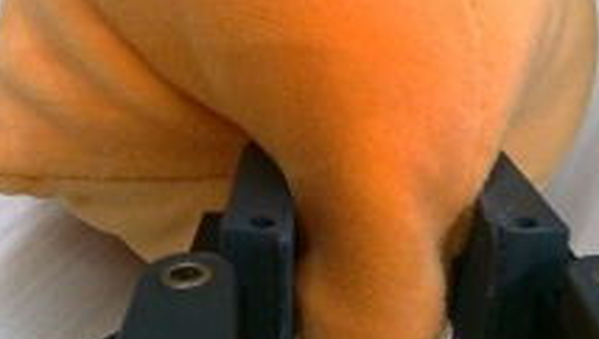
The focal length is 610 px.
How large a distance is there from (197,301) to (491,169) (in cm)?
4.3

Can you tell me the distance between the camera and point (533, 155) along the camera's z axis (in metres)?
0.107

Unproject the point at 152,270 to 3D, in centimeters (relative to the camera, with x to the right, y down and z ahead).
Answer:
(-1.7, 1.2, 7.1)

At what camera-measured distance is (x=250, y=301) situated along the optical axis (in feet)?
0.253

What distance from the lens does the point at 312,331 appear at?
0.272ft

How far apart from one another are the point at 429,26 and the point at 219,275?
0.038m

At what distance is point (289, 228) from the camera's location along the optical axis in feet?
0.254

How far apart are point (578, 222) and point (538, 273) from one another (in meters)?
0.162

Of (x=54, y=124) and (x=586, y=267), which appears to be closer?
(x=586, y=267)

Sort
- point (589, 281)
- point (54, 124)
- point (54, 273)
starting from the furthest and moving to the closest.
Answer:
point (54, 273) > point (54, 124) > point (589, 281)

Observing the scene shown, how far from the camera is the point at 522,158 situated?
106 millimetres

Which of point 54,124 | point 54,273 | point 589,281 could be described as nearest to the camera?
point 589,281

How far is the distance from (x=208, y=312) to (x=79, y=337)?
0.315ft

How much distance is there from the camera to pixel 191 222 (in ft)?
0.376

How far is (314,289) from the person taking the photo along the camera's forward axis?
82 mm

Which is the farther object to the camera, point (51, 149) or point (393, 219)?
point (51, 149)

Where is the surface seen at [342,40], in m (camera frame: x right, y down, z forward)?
(0.005, -0.015, 0.070)

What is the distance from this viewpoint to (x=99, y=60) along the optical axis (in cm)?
8.9

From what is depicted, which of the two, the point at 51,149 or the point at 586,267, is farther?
the point at 51,149

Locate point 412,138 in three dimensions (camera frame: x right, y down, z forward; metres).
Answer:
(0.014, -0.004, 0.073)

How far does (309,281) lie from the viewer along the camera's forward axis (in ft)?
0.271

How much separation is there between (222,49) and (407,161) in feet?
0.088
